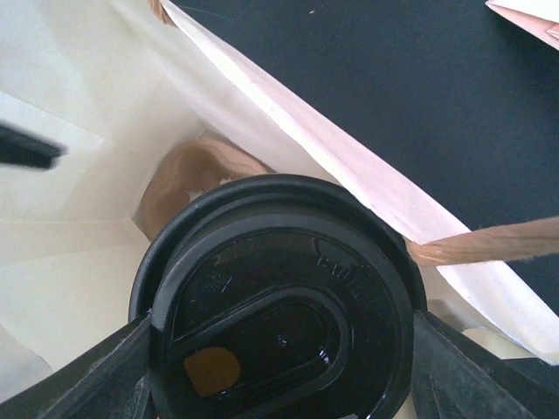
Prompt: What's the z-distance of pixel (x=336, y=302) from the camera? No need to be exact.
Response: Roughly 0.09 meters

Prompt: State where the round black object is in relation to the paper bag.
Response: It is inside the open paper bag.

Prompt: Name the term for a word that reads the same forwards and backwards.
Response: A palindrome

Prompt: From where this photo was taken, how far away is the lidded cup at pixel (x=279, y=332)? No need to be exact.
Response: Roughly 0.09 meters

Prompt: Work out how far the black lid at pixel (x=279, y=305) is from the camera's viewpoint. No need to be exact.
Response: Roughly 0.09 meters

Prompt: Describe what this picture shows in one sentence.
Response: A gripper with dark ribbed fingers is at a round black lid inside an open pale paper bag with a twisted brown handle, with a dark surface behind it.

